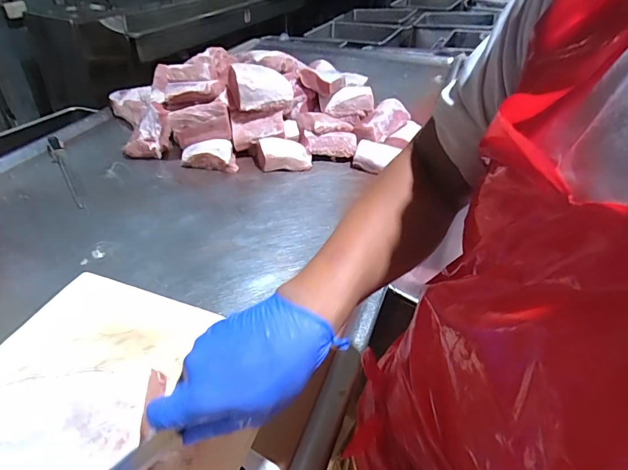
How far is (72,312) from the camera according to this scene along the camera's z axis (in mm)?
461

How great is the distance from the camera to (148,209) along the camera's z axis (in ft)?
3.17

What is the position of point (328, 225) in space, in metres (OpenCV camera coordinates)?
(0.031, -0.022, 0.906)

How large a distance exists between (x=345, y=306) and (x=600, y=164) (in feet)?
0.58

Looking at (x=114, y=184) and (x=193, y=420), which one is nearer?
(x=193, y=420)

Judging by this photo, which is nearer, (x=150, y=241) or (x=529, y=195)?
(x=529, y=195)

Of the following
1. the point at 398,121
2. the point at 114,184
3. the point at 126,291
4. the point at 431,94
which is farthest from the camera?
the point at 431,94

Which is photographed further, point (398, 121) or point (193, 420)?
point (398, 121)

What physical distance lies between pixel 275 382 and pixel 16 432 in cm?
20.5

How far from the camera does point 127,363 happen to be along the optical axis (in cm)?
40.9

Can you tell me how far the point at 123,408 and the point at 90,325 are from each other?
19.1 centimetres

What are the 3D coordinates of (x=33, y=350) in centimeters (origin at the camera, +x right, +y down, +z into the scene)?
(-30.9, 12.7, 41.9)

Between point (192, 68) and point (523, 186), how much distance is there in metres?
1.20

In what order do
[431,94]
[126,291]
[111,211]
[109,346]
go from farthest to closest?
[431,94], [111,211], [126,291], [109,346]

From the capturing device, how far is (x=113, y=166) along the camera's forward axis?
1161 mm

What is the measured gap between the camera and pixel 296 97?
3.945 ft

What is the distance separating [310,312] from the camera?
0.934ft

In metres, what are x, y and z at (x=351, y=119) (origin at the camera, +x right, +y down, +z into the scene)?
(0.110, -0.355, 1.249)

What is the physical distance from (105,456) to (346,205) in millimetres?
788

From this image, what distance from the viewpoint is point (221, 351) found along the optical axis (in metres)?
0.27

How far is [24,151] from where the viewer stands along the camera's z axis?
1208 mm

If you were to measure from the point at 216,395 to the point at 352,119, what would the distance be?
1.11m

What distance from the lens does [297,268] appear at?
0.81 metres
